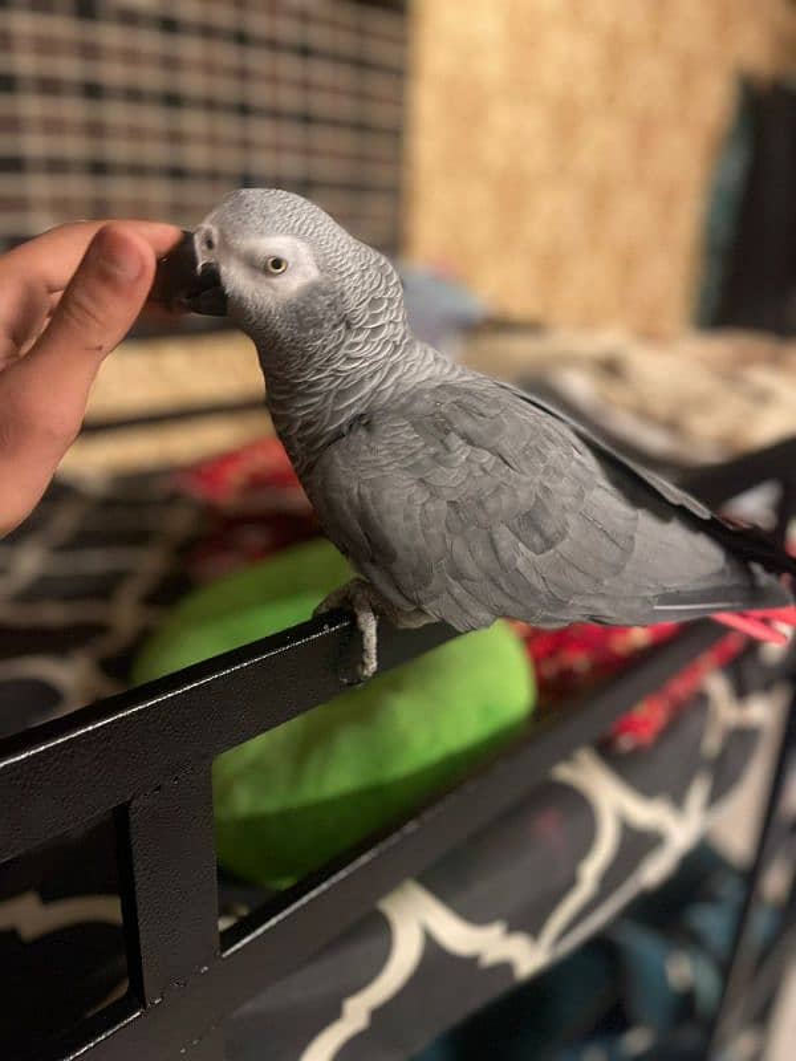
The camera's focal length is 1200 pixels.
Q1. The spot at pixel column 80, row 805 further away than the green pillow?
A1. no

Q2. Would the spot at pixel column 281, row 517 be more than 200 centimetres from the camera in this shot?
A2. no

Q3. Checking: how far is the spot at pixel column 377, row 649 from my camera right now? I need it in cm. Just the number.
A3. 79.9

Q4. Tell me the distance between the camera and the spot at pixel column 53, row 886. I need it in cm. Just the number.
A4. 91.6

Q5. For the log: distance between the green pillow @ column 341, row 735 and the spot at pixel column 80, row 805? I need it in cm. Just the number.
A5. 36.1

